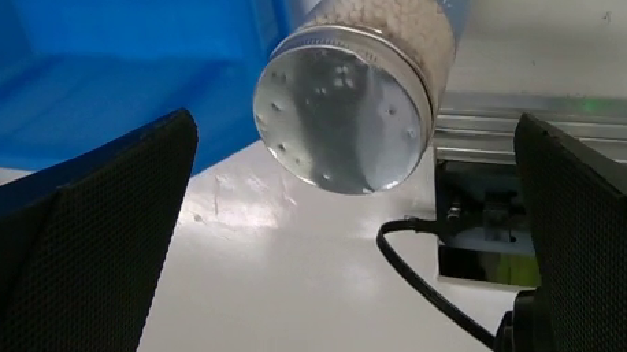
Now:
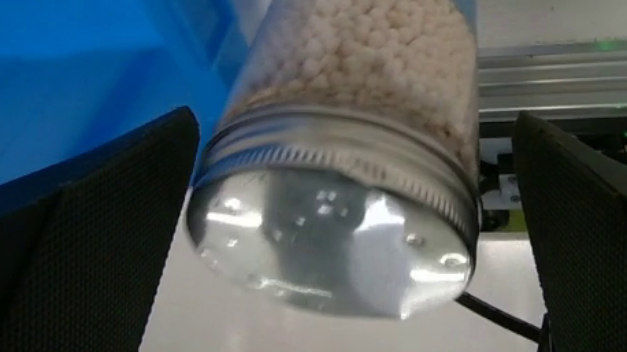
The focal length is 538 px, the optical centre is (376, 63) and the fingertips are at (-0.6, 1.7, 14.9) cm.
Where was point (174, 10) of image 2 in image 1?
[252, 14]
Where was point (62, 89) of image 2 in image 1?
[147, 80]
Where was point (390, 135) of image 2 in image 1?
[384, 47]
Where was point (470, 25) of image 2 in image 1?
[452, 27]
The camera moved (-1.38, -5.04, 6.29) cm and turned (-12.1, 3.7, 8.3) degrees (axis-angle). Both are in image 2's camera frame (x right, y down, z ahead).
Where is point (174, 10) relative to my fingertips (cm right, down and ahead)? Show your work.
Match in image 1: (252, 14)
Lens distortion: small
Corrected for the turn = (252, 14) rotated by (12.1, -3.7, -8.3) degrees = (194, -84)
Disparity in y = -84 - 10 = -94 px
Pixels from centre = -84 - 63 = -147 px
Depth = (focal length × move down - pixels from centre × move ahead) / disparity = (538 × (-5.04) - (-147) × 6.29) / (-94) = (-2711.52 - (-924.63)) / (-94) = -1786.89 / (-94) = 19.0 cm
Right of the camera = (x - centre x) × depth / focal length = (174 - 376) × 19.0 / 538 = -7.1 cm
Down from the camera = (y - centre y) × depth / focal length = (10 - 63) × 19.0 / 538 = -1.9 cm
Offset = (right, down, depth) - fingertips = (-7.1, -1.9, 19.0) - (-0.6, 1.7, 14.9) = (-6.5, -3.6, 4.1) cm
Is that point where the fingertips would close? no
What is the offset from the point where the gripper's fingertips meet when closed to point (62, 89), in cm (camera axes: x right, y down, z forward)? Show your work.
Match in image 1: (147, 80)
Lens distortion: small
Corrected for the turn = (147, 80) rotated by (12.1, -3.7, -8.3) degrees = (99, 2)
Disparity in y = 2 - 89 = -87 px
Pixels from centre = 2 - 63 = -61 px
Depth = (focal length × move down - pixels from centre × move ahead) / disparity = (538 × (-5.04) - (-61) × 6.29) / (-87) = (-2711.52 - (-383.69)) / (-87) = -2327.83 / (-87) = 26.8 cm
Right of the camera ≈ -15.9 cm
Down from the camera ≈ 1.3 cm
Offset = (right, down, depth) - fingertips = (-15.9, 1.3, 26.8) - (-0.6, 1.7, 14.9) = (-15.3, -0.4, 11.9) cm
Is that point where the fingertips would close? no
